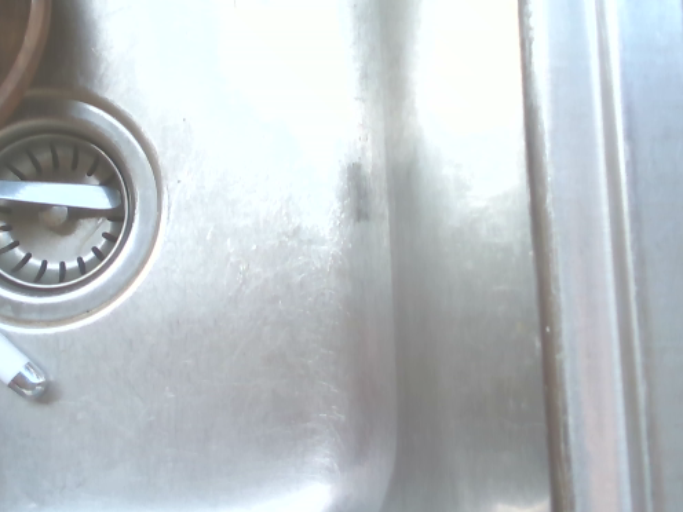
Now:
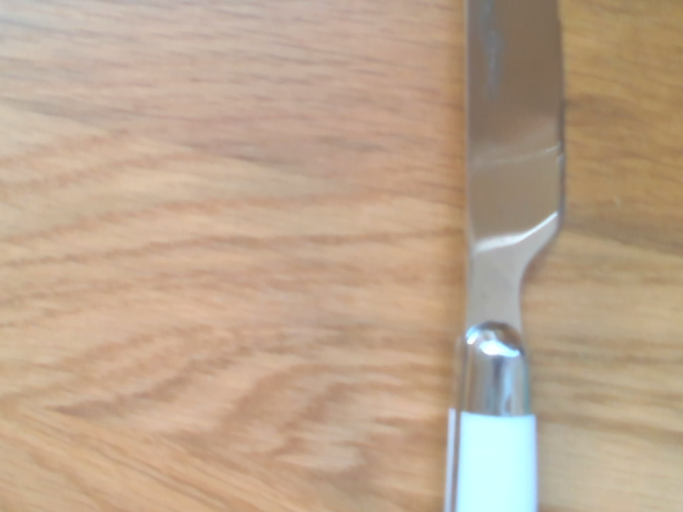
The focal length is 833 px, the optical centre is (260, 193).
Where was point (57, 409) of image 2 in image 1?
out of view
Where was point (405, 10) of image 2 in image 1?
out of view
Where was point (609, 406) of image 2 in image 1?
out of view
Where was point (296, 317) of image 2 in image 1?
out of view
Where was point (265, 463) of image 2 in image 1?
out of view
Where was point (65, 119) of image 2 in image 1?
out of view
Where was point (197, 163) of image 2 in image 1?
out of view
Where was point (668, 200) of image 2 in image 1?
out of view
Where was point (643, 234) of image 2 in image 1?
out of view
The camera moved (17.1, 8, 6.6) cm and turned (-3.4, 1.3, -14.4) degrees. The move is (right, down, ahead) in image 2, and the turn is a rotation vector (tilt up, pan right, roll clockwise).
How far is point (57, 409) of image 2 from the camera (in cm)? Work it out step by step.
In image 1: out of view, so can't triangulate
Depth by eye ≈ 14.2 cm
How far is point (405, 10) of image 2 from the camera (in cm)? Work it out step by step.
In image 1: out of view, so can't triangulate
Depth by eye ≈ 14.3 cm
